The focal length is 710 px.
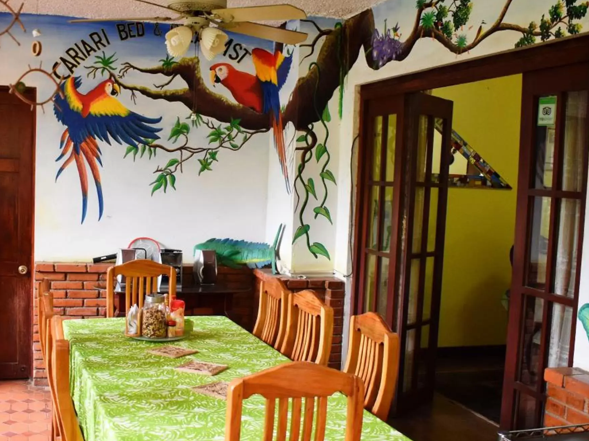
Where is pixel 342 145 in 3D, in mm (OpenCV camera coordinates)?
(317, -510, 4934)

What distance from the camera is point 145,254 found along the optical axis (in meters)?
4.90

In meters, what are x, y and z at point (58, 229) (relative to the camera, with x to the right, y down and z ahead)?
(-1.60, 0.06, 4.73)

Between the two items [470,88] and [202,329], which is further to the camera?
[470,88]

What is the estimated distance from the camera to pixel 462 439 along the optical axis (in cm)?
415

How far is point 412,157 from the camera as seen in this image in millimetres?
4433

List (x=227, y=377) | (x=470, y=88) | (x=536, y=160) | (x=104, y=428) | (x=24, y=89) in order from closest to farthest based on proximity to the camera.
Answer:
(x=104, y=428), (x=227, y=377), (x=536, y=160), (x=24, y=89), (x=470, y=88)

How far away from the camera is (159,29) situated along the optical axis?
486cm

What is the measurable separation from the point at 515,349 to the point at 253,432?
1.65m

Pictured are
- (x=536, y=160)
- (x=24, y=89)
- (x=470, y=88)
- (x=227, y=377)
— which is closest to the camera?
(x=227, y=377)

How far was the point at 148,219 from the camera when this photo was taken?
496cm

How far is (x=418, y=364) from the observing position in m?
4.66

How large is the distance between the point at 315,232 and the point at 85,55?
6.44 feet

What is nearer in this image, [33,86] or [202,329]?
[202,329]

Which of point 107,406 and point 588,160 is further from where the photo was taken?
point 588,160

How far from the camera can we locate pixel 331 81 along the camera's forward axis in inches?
194

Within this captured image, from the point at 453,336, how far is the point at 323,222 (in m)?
1.85

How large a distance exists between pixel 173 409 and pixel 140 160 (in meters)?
2.85

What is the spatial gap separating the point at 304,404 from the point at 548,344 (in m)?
1.47

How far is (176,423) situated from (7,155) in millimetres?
3177

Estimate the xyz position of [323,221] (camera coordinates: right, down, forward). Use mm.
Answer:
(193, 7, 4967)

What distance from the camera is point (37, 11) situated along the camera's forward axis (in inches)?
180

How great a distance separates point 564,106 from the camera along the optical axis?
10.4ft
